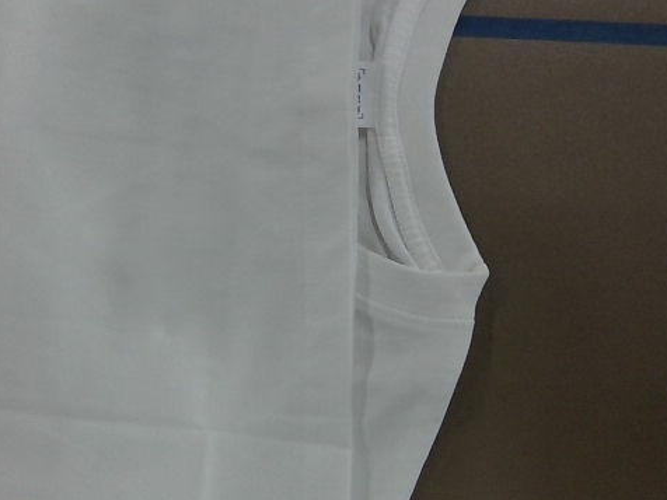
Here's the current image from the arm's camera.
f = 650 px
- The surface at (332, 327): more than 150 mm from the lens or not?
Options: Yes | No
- Yes
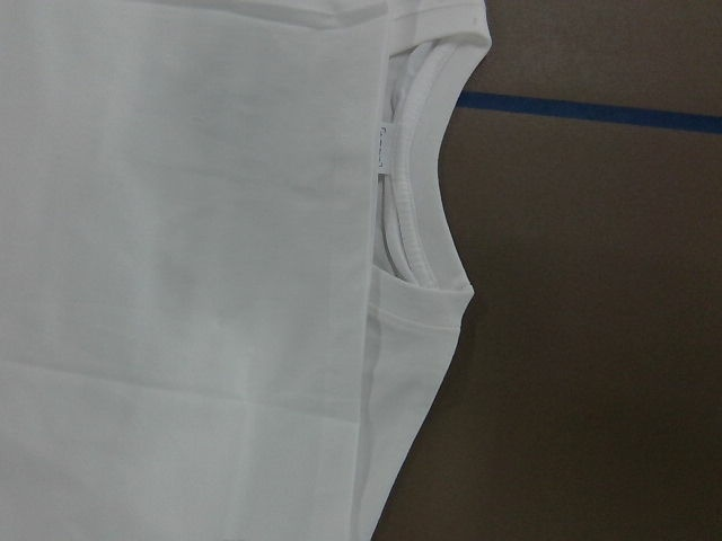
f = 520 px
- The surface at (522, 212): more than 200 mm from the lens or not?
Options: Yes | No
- Yes
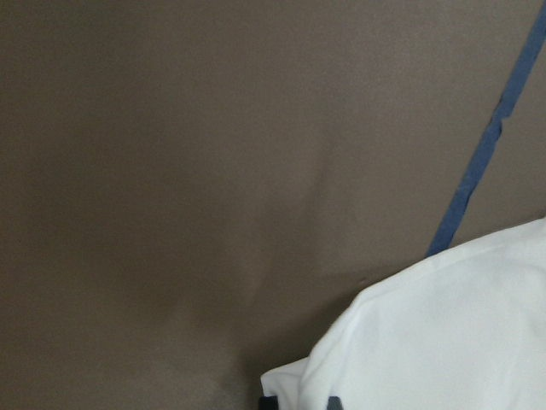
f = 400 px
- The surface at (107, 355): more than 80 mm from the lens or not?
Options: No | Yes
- Yes
